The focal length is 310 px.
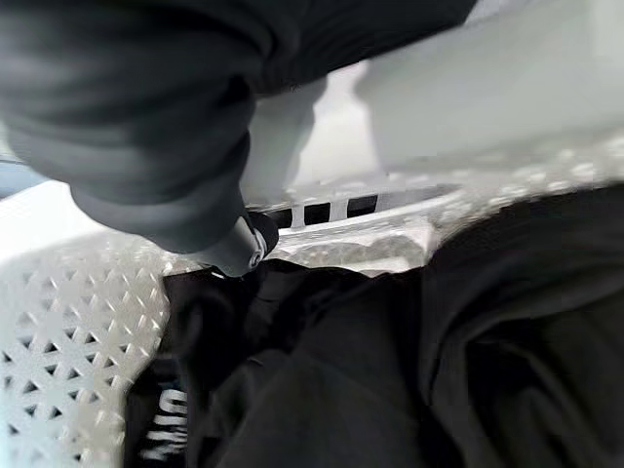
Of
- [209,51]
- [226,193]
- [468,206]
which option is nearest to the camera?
[209,51]

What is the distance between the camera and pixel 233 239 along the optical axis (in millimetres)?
77

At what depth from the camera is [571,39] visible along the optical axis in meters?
0.050

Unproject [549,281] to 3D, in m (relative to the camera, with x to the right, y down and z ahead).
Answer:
(0.069, 0.009, 0.084)

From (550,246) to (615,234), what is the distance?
14 mm

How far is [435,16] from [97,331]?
0.196m

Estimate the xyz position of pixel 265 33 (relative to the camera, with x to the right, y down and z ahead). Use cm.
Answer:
(-0.4, -3.0, 4.4)

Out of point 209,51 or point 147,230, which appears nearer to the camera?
point 209,51

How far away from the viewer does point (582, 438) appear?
88mm

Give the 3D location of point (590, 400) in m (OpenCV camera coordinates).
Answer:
(0.072, 0.037, 0.074)

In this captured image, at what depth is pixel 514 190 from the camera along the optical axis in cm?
8.5

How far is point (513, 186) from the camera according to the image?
0.272 ft

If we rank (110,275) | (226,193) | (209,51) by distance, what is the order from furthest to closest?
(110,275) > (226,193) > (209,51)

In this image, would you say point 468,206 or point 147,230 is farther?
point 468,206

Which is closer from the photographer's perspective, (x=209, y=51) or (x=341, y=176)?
(x=209, y=51)

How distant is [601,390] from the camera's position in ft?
0.242

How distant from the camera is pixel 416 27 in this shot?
92mm

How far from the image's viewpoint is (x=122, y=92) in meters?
0.040

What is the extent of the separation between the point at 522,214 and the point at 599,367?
0.044m

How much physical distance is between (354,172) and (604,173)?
0.062m

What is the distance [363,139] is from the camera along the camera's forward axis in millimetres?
67

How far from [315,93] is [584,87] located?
0.048 meters

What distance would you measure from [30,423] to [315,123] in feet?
0.588
